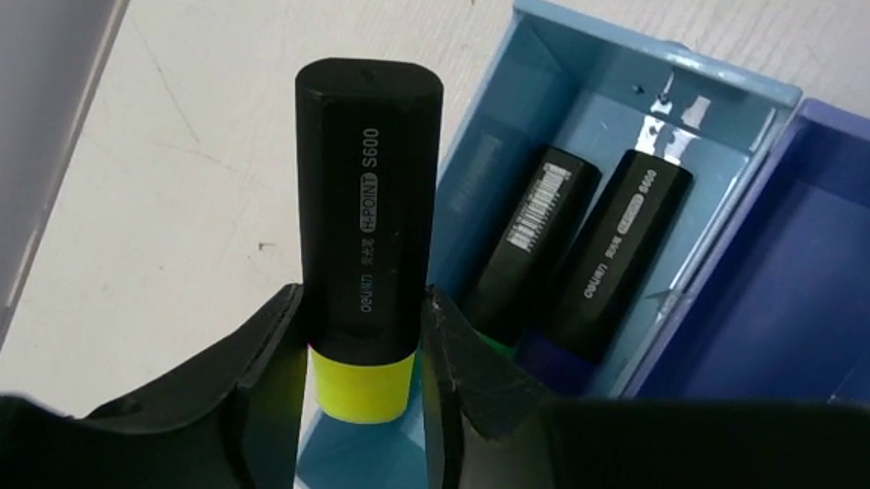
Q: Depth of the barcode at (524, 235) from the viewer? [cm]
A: 21.6 centimeters
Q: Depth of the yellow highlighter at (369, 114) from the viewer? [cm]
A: 9.8 centimeters
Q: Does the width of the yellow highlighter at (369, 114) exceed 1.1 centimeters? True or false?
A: true
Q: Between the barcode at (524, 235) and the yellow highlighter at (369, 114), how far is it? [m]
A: 0.131 meters
